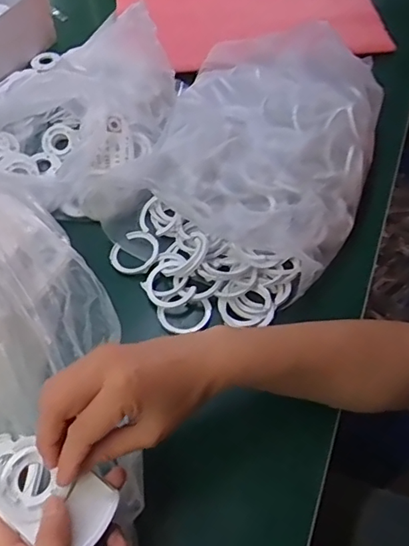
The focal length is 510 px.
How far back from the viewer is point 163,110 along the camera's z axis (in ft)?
1.999

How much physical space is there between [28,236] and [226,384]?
0.234 meters

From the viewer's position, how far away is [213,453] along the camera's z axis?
1.433 feet

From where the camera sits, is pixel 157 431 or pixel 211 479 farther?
pixel 211 479

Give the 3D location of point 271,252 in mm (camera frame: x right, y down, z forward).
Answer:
(64, -20, 493)

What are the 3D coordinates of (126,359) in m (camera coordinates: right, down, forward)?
(-0.051, 0.056, 0.336)

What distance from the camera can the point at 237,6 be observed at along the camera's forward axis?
2.760 ft

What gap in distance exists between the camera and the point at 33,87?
0.563 metres

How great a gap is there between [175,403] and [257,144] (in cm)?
31.8

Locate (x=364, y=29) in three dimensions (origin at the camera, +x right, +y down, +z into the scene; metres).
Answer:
(0.224, -0.341, 0.718)

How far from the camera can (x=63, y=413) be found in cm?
32.5

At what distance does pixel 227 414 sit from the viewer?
45.1 centimetres

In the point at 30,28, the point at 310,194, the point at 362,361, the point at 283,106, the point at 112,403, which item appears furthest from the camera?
the point at 30,28

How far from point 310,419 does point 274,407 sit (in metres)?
0.031

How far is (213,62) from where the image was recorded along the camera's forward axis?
2.193 ft

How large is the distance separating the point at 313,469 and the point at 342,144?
0.317 meters

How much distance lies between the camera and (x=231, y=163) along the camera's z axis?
539 mm

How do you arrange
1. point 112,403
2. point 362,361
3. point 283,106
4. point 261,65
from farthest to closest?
point 261,65, point 283,106, point 362,361, point 112,403

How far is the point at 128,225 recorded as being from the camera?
1.860ft

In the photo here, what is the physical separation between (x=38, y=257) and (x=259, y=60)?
1.235ft

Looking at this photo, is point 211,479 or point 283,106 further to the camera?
point 283,106

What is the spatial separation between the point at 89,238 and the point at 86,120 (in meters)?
0.127

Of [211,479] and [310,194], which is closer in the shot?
[211,479]
